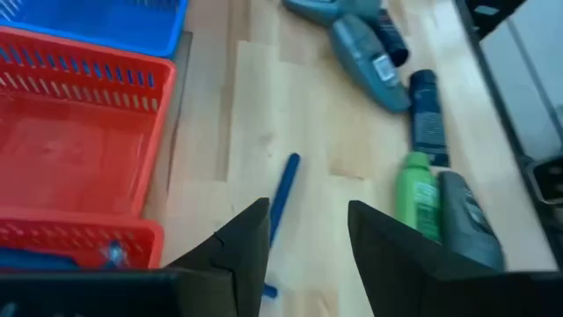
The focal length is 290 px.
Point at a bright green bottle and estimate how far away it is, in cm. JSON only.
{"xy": [417, 203], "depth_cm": 23.3}
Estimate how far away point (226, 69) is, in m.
0.273
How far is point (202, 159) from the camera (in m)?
0.230
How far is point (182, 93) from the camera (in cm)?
25.0
